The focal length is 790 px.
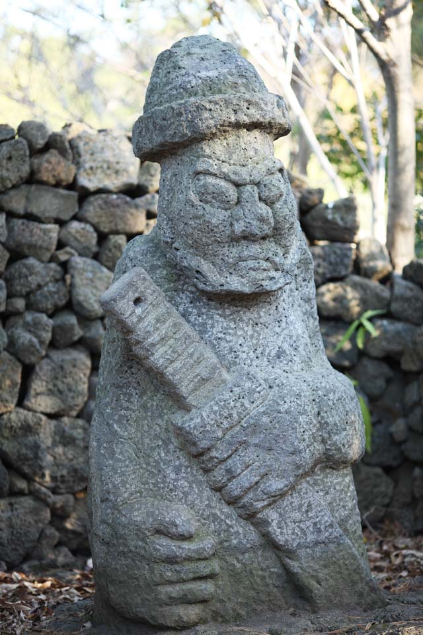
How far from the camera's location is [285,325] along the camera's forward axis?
269 cm

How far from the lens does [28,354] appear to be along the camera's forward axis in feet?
14.7

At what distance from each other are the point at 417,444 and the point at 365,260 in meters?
1.25

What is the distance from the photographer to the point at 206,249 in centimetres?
253

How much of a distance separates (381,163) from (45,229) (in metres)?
3.48

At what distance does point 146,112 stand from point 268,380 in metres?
0.98

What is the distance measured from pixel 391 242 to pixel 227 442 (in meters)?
3.48

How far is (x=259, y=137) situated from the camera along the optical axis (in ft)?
8.66

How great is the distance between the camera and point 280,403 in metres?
2.50

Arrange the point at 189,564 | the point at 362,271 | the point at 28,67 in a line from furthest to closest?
1. the point at 28,67
2. the point at 362,271
3. the point at 189,564

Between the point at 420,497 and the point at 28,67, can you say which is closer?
the point at 420,497

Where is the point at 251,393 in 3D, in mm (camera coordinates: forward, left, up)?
(2500, -126, -238)

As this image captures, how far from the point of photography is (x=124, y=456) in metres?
2.55

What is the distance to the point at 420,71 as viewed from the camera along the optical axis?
9727 mm

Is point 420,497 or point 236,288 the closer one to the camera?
point 236,288

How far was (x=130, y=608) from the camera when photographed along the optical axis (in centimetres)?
248

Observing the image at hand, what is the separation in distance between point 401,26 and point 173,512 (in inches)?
166

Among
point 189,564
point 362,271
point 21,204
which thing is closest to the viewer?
point 189,564

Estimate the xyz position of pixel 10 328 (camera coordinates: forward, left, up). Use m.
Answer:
(4.50, 1.14, -0.06)

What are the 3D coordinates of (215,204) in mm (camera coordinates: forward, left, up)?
(2512, -11, 359)

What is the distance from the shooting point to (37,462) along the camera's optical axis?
4.44 m

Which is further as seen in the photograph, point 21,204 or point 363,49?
point 363,49

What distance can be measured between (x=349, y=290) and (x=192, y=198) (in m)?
2.84
